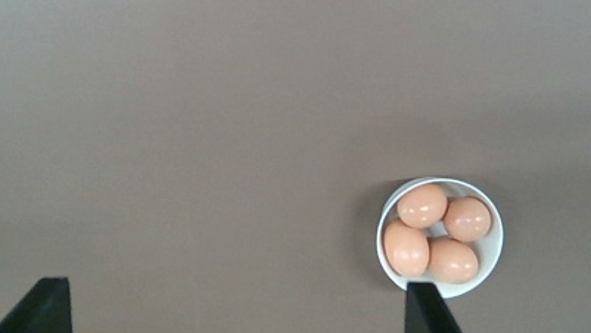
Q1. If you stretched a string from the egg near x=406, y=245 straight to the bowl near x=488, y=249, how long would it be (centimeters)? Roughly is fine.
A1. 8

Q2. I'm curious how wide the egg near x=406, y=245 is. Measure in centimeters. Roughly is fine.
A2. 4

